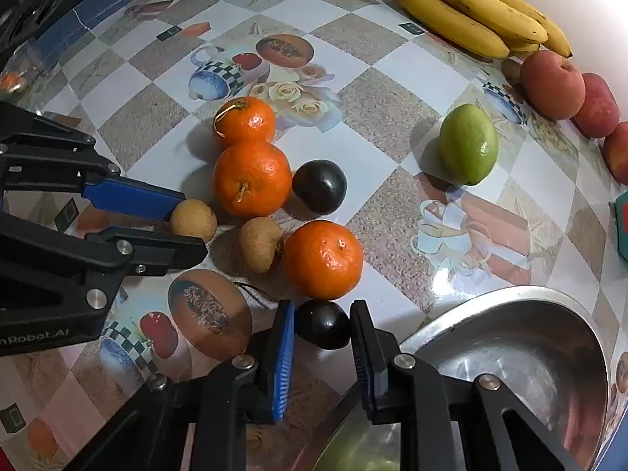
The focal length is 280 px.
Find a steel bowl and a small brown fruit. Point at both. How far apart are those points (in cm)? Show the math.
Steel bowl: at (532, 336), depth: about 13.2 cm
Small brown fruit: at (260, 236), depth: about 12.8 cm
Gap across the image: about 17.1 cm
Depth gap = 13.2 - 12.8 = 0.4 cm
Total distance = sqrt(gap across the image^2 + depth gap^2) = sqrt(17.1^2 + 0.4^2) = 17.1 cm
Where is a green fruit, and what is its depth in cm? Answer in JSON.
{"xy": [467, 138], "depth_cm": 14.1}
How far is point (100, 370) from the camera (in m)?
0.12
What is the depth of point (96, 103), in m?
0.18
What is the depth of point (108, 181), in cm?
10.4
